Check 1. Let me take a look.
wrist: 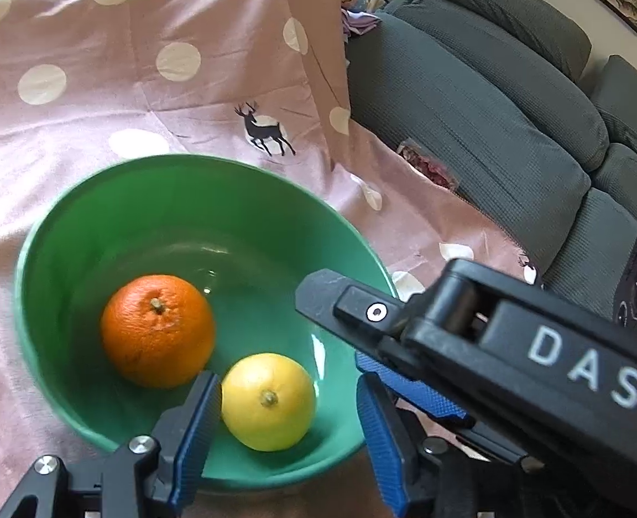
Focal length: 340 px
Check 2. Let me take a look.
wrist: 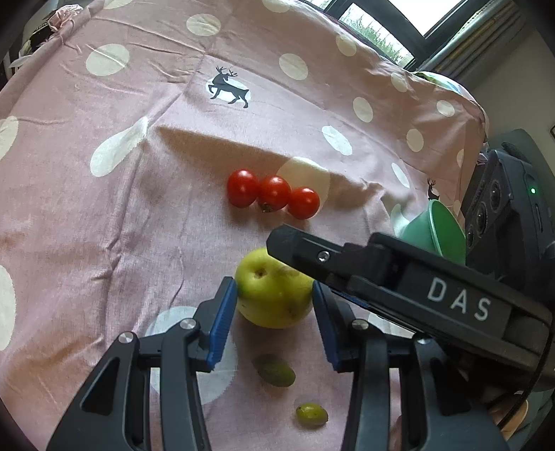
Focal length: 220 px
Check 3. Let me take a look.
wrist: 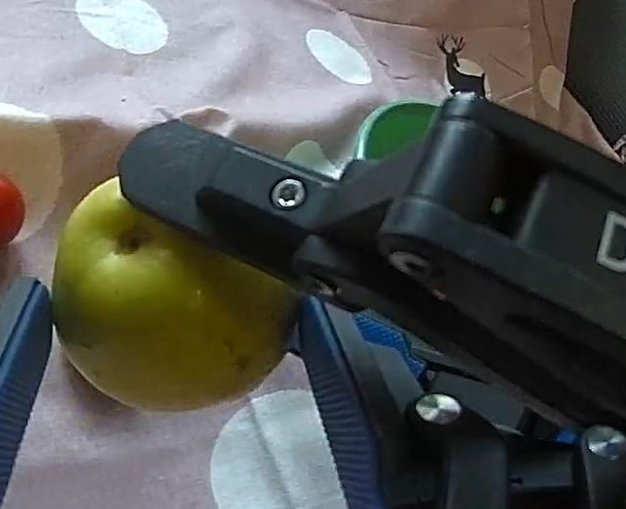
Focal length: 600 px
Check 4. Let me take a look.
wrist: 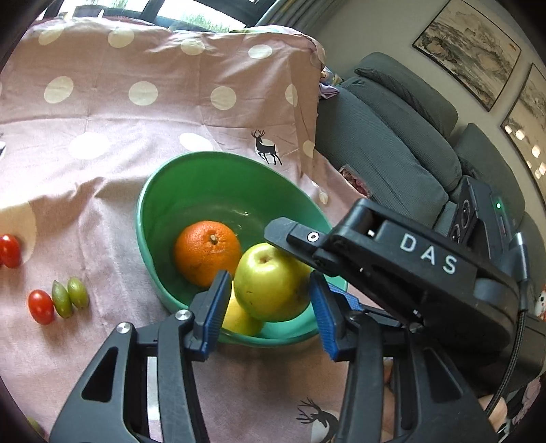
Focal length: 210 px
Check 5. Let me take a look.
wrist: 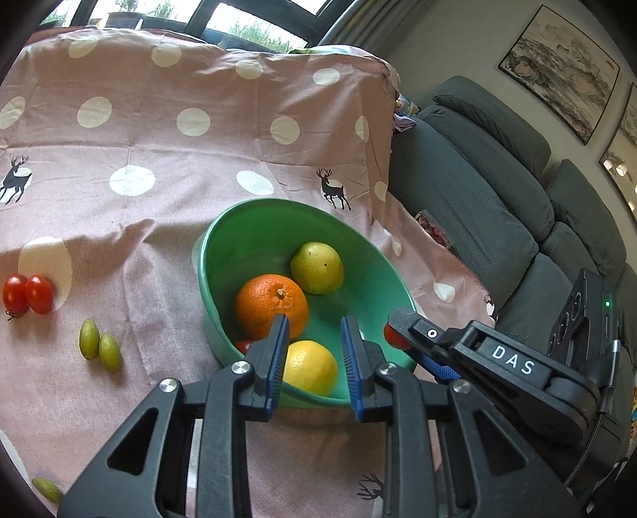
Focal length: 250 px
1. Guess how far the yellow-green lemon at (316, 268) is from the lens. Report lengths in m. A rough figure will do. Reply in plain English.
Around 0.24m.
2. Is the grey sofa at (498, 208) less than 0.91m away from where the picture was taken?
yep
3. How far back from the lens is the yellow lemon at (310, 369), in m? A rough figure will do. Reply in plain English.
It's roughly 0.15m from the lens.
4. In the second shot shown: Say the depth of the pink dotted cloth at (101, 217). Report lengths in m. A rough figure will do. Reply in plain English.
0.10m, roughly.
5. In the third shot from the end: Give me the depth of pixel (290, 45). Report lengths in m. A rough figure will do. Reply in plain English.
About 0.43m.
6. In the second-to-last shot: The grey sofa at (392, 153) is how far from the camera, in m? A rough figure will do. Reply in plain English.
Its depth is about 0.60m.
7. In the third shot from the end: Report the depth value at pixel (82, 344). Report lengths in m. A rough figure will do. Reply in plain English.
Close to 0.10m.
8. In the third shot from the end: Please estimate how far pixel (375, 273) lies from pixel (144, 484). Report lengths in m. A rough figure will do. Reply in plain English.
Approximately 0.17m.
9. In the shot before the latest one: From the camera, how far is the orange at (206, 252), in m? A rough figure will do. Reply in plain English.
0.16m.
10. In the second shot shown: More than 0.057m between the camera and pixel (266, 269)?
yep
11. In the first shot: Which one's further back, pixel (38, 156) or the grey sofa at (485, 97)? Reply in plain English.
I think the grey sofa at (485, 97).
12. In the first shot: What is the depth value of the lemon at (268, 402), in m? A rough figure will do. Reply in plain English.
I'd estimate 0.13m.
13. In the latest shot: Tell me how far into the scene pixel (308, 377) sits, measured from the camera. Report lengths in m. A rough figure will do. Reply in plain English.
Pixel (308, 377) sits about 0.15m away.
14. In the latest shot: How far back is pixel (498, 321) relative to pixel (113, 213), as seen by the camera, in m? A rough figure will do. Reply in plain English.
0.36m farther.
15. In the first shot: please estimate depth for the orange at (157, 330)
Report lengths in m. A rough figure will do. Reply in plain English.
Around 0.14m.
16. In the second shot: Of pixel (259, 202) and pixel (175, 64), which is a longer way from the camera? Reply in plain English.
Pixel (175, 64), by depth.
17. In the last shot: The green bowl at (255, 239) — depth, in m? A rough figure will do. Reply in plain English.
I'd say 0.24m.
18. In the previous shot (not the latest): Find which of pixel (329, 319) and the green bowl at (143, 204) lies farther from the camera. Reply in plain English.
The green bowl at (143, 204) sits farther back.
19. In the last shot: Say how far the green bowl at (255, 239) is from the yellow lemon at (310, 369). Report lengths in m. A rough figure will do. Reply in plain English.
The distance is about 0.14m.
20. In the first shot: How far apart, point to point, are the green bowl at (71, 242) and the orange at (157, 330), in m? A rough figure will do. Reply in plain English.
roughly 0.07m
